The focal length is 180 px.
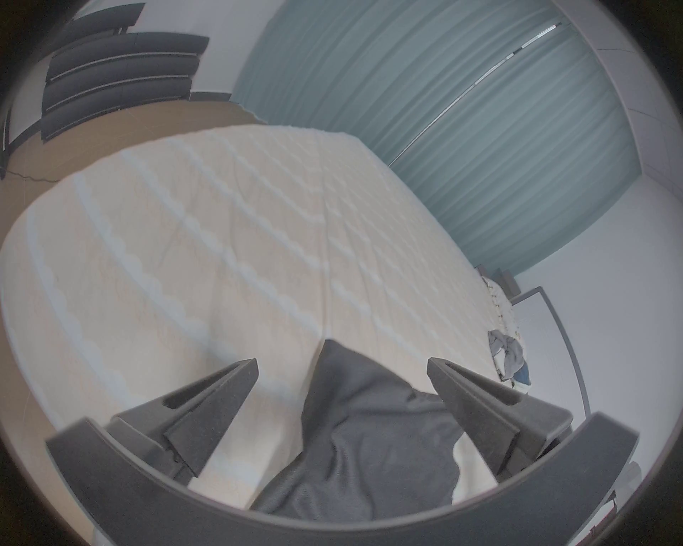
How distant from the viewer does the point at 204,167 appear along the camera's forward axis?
0.200 metres

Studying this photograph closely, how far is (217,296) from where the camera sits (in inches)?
5.86

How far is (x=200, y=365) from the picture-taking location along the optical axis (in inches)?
4.45

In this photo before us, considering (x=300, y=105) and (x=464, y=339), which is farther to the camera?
(x=300, y=105)

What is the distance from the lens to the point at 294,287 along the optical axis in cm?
20.7

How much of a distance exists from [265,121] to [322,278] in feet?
6.095

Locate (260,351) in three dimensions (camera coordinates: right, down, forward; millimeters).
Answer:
(-71, 69, 149)

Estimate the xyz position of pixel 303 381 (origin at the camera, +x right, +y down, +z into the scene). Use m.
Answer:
(-0.035, 0.102, 0.159)

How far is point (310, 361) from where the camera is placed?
6.84 inches

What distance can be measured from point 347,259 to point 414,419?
247 mm

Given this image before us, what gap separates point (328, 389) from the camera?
0.477ft

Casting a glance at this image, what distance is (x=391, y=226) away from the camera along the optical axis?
496 mm

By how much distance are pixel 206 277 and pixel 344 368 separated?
0.508ft

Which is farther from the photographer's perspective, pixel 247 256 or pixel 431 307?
pixel 431 307

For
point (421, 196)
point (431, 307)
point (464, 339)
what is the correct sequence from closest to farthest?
point (431, 307)
point (464, 339)
point (421, 196)

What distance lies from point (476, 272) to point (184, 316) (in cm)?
166.5

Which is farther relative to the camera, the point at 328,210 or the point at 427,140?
the point at 427,140

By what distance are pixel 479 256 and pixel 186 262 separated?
81.00 inches

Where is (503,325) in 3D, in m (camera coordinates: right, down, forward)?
(1.106, 0.353, 0.974)

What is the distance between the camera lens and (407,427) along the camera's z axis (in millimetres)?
173

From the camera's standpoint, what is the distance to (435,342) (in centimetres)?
34.5

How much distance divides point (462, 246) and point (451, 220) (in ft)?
0.994

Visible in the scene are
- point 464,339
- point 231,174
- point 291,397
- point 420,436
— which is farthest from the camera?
point 464,339
